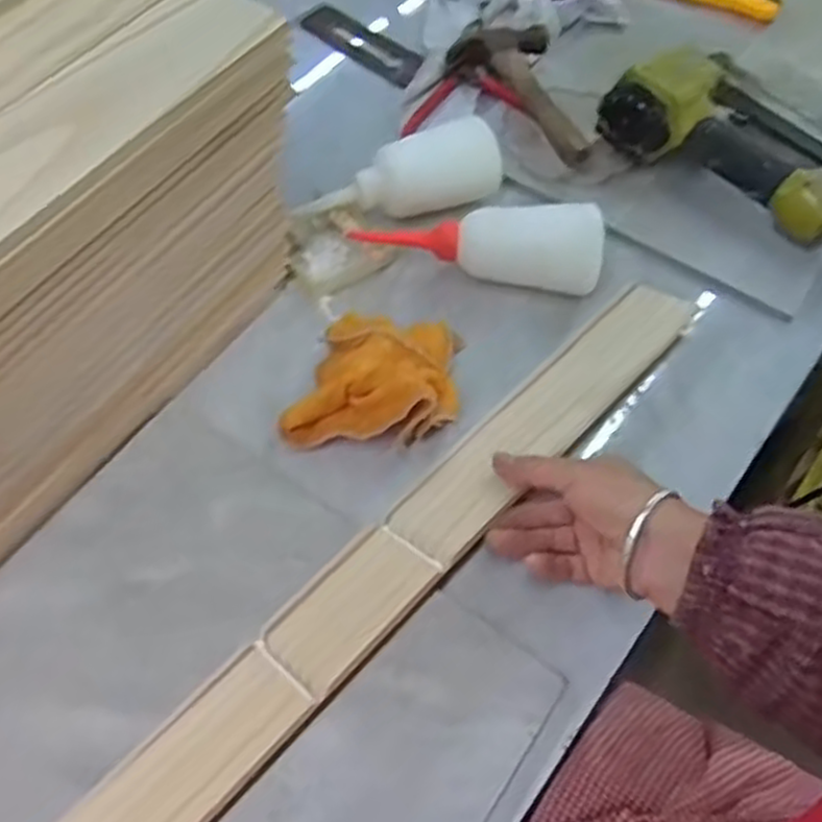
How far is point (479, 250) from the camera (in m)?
0.554
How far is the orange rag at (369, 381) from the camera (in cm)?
53.1
